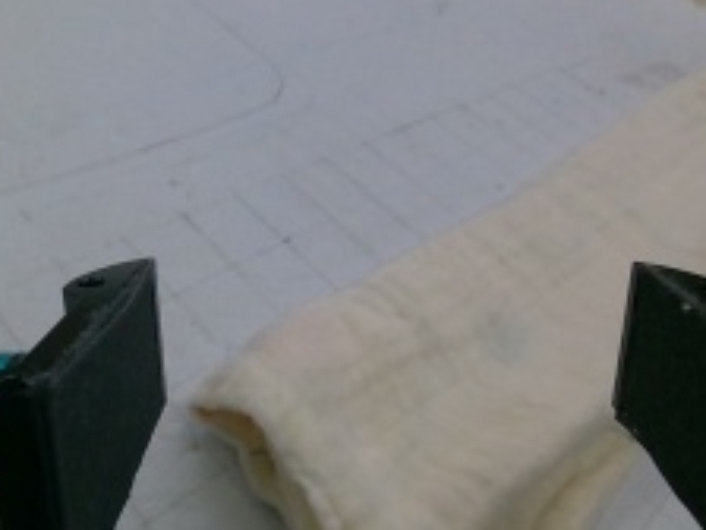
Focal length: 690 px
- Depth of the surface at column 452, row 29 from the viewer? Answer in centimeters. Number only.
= 33.9
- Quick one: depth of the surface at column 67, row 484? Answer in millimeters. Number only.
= 68
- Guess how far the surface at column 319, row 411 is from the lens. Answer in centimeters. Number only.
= 14.0
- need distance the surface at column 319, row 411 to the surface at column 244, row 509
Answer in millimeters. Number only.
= 28
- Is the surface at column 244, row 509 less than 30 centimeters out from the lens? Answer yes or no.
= Yes.
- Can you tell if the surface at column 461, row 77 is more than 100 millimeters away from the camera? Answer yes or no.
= Yes.
